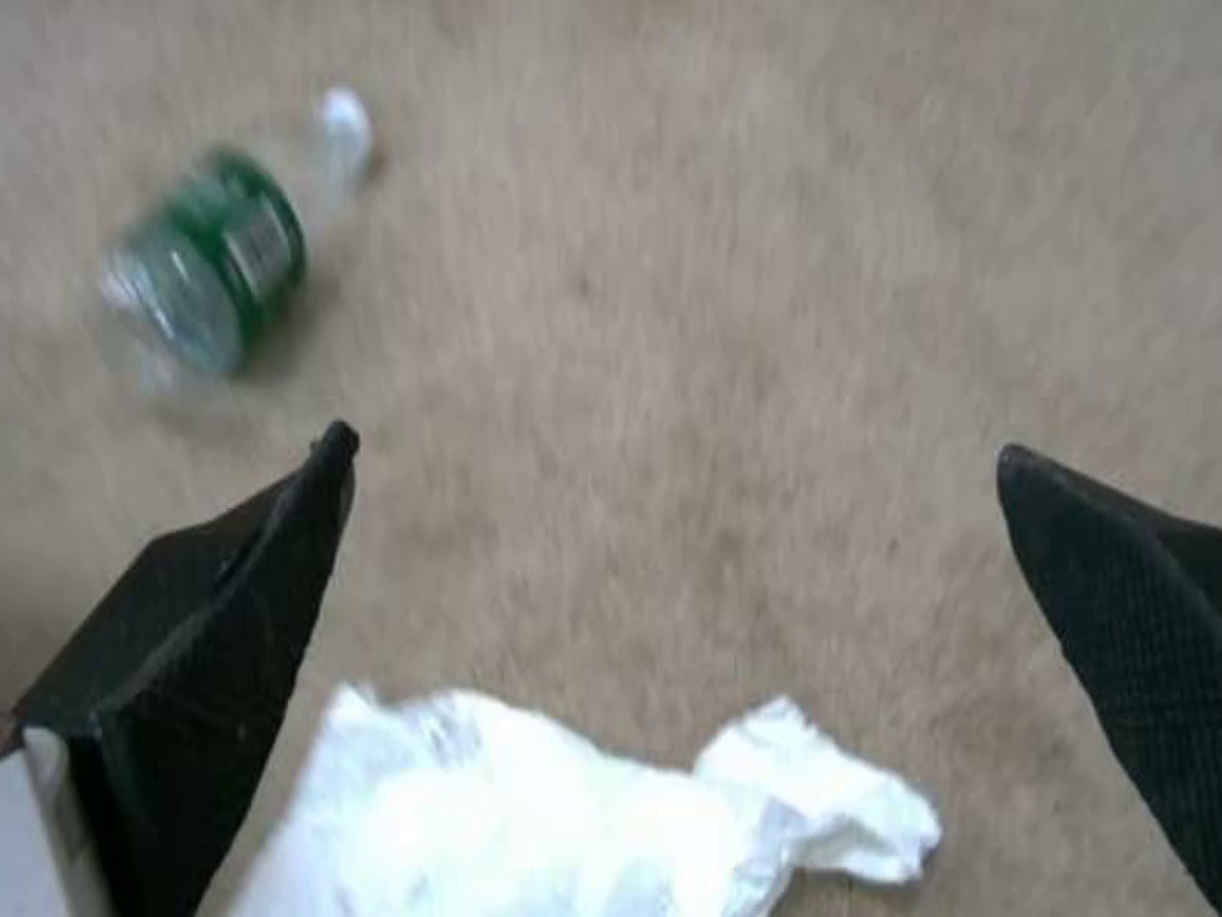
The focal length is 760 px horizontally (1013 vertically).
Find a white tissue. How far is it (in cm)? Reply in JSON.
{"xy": [454, 826], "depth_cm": 20.7}
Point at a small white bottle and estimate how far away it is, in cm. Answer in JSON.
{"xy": [202, 276], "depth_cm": 30.0}
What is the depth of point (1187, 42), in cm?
44.3
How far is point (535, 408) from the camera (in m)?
0.301
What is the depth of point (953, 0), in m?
0.466
